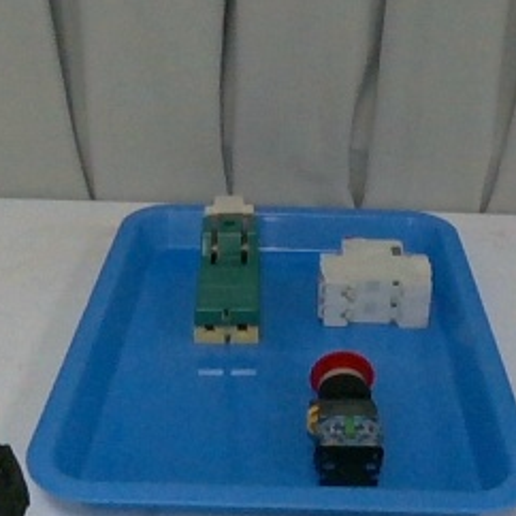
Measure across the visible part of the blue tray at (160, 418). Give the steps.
Actual span ~ 25.9 cm
Edge pixels: (68, 353), (502, 367)
Span in the image = sqrt((502 - 68)**2 + (367 - 353)**2) = 434 px
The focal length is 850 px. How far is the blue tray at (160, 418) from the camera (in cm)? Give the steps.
Depth = focal length * actual span / span in the image = 850 * 25.9 / 434 = 50.7 cm
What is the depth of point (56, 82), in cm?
68.9
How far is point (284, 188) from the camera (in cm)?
73.8
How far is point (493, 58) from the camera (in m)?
0.666
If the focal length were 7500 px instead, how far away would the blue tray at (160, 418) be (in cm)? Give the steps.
Depth = focal length * actual span / span in the image = 7500 * 25.9 / 434 = 447.6 cm
